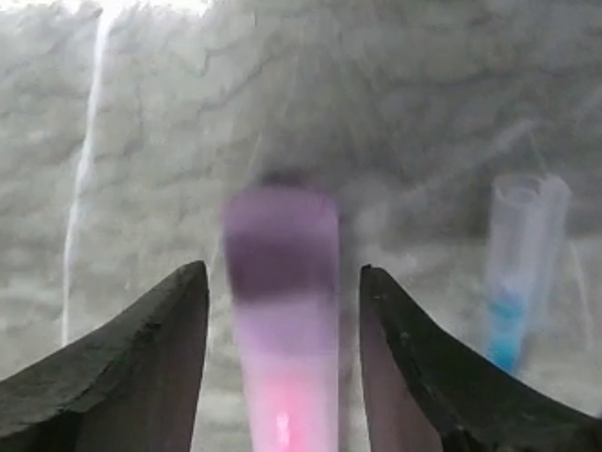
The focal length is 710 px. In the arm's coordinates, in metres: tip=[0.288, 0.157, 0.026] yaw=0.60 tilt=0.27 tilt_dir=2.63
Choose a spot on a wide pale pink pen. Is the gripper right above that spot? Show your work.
Wide pale pink pen: at (281, 230)
Spot straight below the gripper: (279, 283)
Offset right in the picture ≈ 0.002 m
Offset up in the picture ≈ 0.015 m
Picture right, in the arm's axes = (cos(yaw), sin(yaw)) = (cos(0.60), sin(0.60)) = (0.825, 0.565)
Picture up, in the arm's axes = (-sin(yaw), cos(yaw)) = (-0.565, 0.825)
Move = offset right * picture right + offset up * picture up = 0.002 * (0.825, 0.565) + 0.015 * (-0.565, 0.825) = (-0.007, 0.014) m
Goal = tip + move = (0.288, 0.157) + (-0.007, 0.014) = (0.281, 0.171) m
Length of the move = sqrt((-0.007)^2 + 0.014^2) = 0.016 m
Lined up (within 0.02 m)? 0.016 < 0.02, so yes
